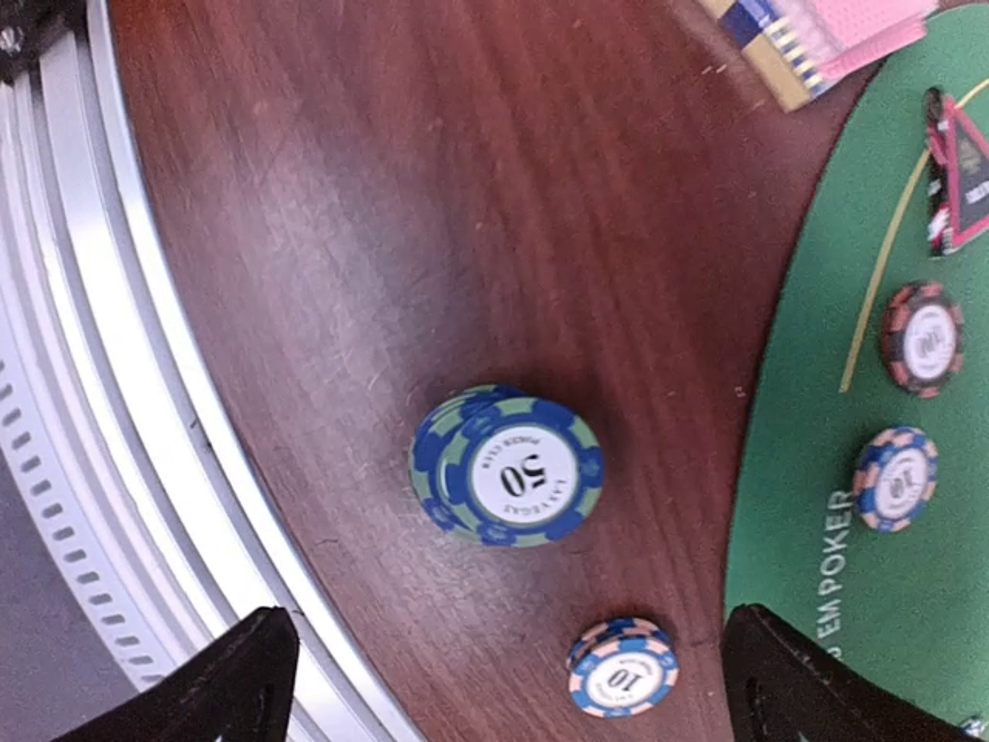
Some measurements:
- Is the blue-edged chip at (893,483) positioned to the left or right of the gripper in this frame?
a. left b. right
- b.
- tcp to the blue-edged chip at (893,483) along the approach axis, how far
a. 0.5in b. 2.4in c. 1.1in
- b.
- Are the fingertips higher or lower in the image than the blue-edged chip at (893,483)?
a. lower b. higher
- a.
